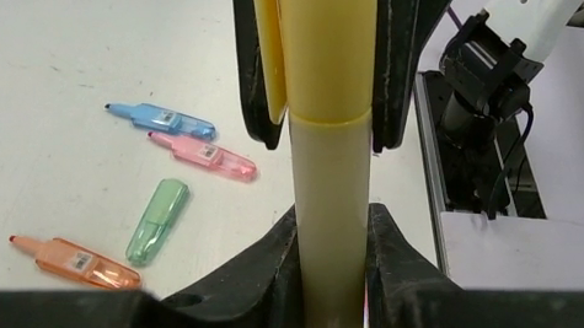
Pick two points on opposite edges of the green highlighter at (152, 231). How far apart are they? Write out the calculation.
True size ≈ 8.5 cm
Edge pixels: (134, 265), (179, 181)
Size in pixels = √((179 - 134)² + (265 - 181)²) = 95 px
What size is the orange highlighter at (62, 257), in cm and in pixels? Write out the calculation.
True size ≈ 11.7 cm
Edge pixels: (10, 238), (139, 286)
Size in pixels = √((139 - 10)² + (286 - 238)²) = 138 px
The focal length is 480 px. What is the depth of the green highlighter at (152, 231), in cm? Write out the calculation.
Depth = focal length × true size / size in pixels = 480 × 8.5 / 95 = 42.9 cm
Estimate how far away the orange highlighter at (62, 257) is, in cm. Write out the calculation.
Depth = focal length × true size / size in pixels = 480 × 11.7 / 138 = 40.7 cm
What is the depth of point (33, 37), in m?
0.551
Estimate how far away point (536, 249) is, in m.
0.489
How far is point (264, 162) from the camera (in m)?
0.498
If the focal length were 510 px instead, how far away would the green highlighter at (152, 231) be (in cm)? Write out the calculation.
Depth = focal length × true size / size in pixels = 510 × 8.5 / 95 = 45.6 cm
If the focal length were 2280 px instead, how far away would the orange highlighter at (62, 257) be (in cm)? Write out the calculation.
Depth = focal length × true size / size in pixels = 2280 × 11.7 / 138 = 193.3 cm
